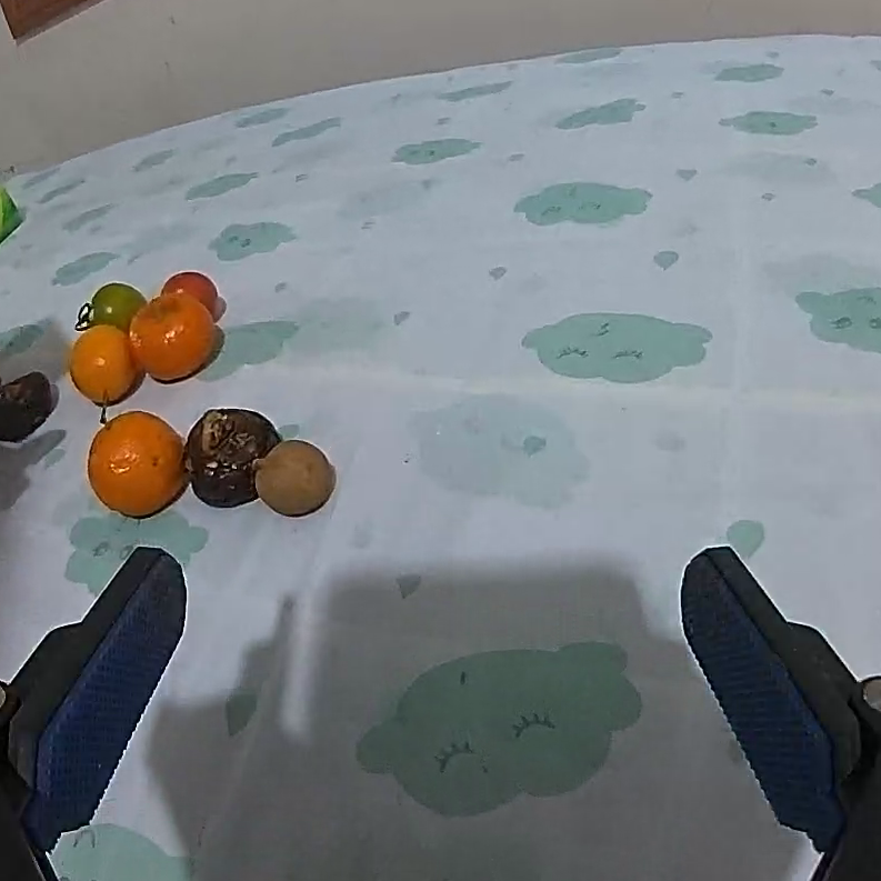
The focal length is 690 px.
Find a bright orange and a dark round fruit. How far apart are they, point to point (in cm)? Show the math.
Bright orange: pixel (137, 477), depth ≈ 23.0 cm
Dark round fruit: pixel (223, 447), depth ≈ 23.1 cm
Offset across the image ≈ 3.6 cm
Depth offset = 23.1 - 23.0 = 0.1 cm
Straight-line distance = √(offset across the image² + depth offset²) = √(3.6² + 0.1²) = 3.6 cm
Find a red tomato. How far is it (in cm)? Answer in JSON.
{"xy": [199, 287], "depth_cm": 33.7}
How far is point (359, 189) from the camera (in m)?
0.440
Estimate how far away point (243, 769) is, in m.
0.156
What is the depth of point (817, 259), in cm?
26.7
